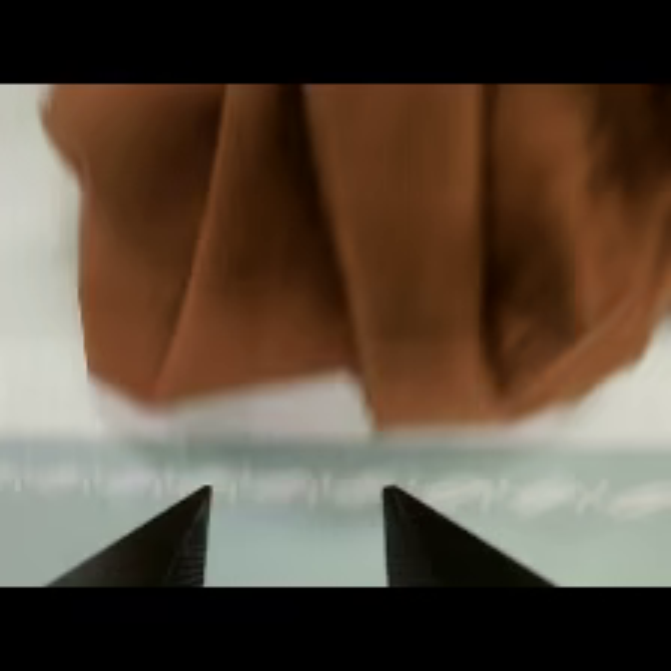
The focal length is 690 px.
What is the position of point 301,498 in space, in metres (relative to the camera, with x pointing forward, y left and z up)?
(0.294, -0.004, -0.054)

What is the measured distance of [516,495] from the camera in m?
0.27

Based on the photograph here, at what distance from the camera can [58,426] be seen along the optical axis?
315mm

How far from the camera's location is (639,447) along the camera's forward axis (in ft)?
0.85

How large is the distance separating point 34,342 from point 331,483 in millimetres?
147

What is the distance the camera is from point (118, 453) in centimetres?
31.1

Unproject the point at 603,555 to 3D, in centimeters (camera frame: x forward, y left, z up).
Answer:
(27.0, -12.2, -7.2)

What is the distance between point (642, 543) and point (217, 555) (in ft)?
0.57

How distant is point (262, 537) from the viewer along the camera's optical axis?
0.988 feet

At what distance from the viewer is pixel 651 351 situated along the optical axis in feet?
0.83

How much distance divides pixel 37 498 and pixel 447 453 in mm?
190

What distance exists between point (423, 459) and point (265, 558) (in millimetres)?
84

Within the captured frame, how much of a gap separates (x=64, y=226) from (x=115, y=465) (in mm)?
108

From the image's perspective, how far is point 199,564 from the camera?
177mm

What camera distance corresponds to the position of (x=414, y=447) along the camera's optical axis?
279 mm

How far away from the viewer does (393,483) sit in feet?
0.93

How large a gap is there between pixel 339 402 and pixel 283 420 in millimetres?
26

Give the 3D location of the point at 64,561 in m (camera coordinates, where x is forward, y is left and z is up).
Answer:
(0.325, 0.107, -0.089)
